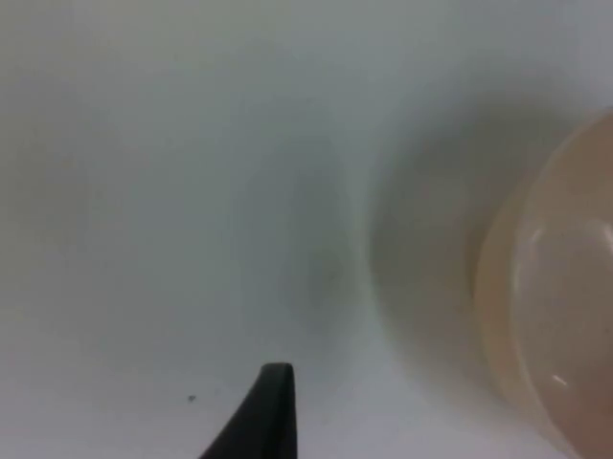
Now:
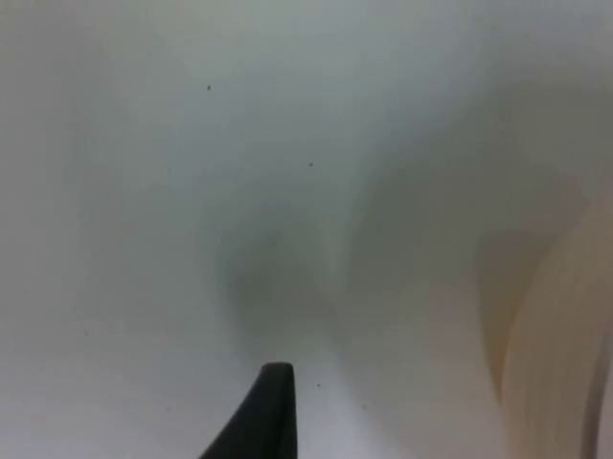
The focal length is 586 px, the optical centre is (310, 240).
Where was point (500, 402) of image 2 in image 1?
[478, 314]
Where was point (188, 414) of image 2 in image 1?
[280, 295]
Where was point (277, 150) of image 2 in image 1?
[342, 142]
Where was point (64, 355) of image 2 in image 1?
[212, 249]
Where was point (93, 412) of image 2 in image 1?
[225, 286]
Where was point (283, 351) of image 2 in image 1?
[339, 264]
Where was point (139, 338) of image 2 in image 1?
[255, 245]
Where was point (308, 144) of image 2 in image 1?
[361, 141]
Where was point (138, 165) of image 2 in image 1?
[261, 144]
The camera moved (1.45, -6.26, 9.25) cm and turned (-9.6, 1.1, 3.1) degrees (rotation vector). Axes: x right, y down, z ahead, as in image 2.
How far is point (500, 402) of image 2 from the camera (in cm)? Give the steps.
In image 1: (478, 314)
Lens distortion: small
Without the rotation = (478, 314) rotated by (9.6, -1.1, -3.1) degrees = (466, 207)
Parallax in y = 207 - 402 = -195 px
Pixels from centre = 207 - 240 = -33 px
Depth = (focal length × move down - pixels from centre × move ahead) / parallax = (586 × (-6.26) - (-33) × 9.25) / (-195) = (-3668.36 - (-305.25)) / (-195) = -3363.11 / (-195) = 17.2 cm
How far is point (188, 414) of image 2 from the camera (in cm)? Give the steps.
In image 1: (280, 295)
Lens distortion: small
Without the rotation = (280, 295) rotated by (9.6, -1.1, -3.1) degrees = (269, 198)
Parallax in y = 198 - 414 = -216 px
Pixels from centre = 198 - 240 = -42 px
Depth = (focal length × move down - pixels from centre × move ahead) / parallax = (586 × (-6.26) - (-42) × 9.25) / (-216) = (-3668.36 - (-388.5)) / (-216) = -3279.86 / (-216) = 15.2 cm
